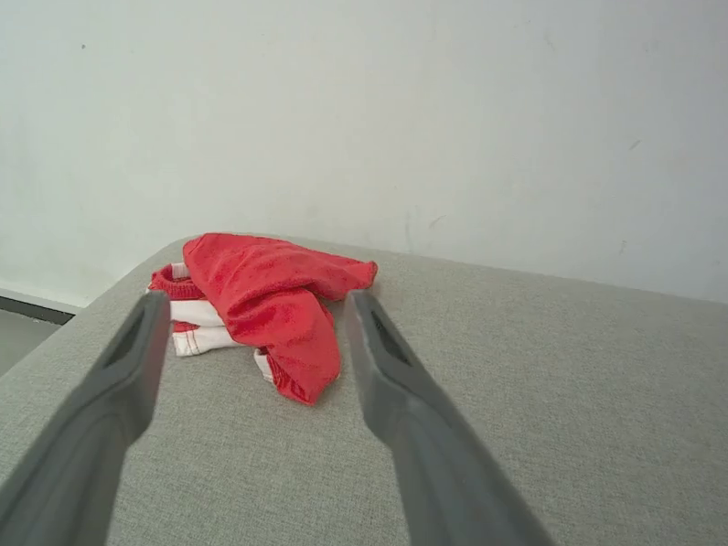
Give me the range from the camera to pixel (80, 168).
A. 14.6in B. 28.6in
B
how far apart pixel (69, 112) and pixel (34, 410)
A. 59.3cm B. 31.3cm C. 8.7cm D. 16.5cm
A
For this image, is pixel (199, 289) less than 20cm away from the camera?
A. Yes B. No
B
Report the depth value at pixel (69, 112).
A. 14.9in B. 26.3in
B
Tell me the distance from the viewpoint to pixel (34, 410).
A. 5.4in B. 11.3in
B
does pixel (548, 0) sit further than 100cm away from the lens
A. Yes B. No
B
